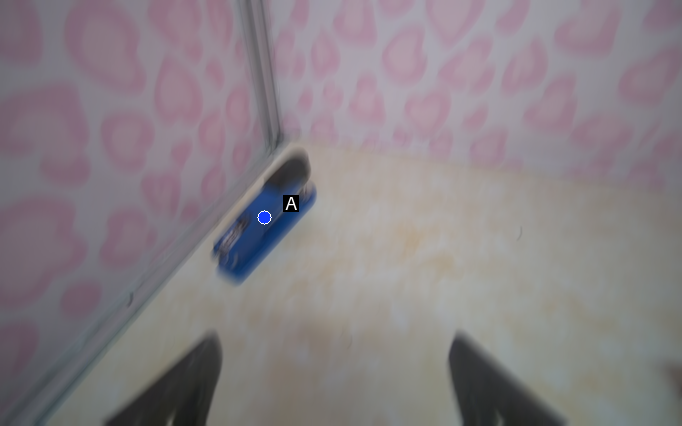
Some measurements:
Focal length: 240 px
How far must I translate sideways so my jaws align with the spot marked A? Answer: 7.3 centimetres to the left
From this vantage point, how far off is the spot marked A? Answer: ~25.2 centimetres
